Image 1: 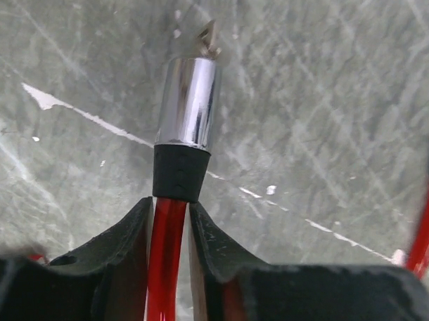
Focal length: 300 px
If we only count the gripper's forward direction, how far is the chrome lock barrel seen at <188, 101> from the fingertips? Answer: The gripper's remaining advance to be level with the chrome lock barrel seen at <188, 101> is 0.021 m.
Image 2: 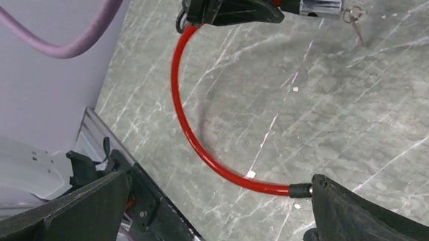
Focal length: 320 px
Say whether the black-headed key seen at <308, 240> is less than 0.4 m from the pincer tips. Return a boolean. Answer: true
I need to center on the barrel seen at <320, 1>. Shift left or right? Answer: Relative to the gripper, the barrel seen at <320, 1> is on the right.
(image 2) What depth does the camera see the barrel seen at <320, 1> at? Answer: The barrel seen at <320, 1> sits 0.300 m from the camera.
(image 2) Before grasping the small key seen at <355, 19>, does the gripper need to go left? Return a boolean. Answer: false
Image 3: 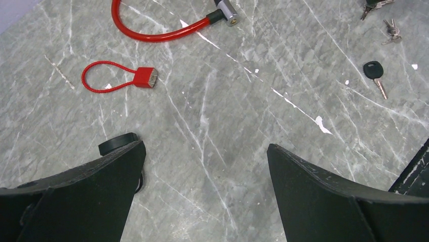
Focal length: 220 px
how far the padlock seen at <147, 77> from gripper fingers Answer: Measured at the fingertips, my distance to the padlock seen at <147, 77> is 0.249 m.
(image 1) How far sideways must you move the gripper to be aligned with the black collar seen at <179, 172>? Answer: Relative to the jaws, the side-to-side position of the black collar seen at <179, 172> is 0.004 m right.
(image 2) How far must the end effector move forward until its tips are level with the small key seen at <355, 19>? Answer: Projected onto the approach axis, the distance from the fingertips to the small key seen at <355, 19> comes to 0.245 m.
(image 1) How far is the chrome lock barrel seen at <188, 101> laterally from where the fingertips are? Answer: I need to move sideways to line up with the chrome lock barrel seen at <188, 101>, and the move is 0.008 m right.
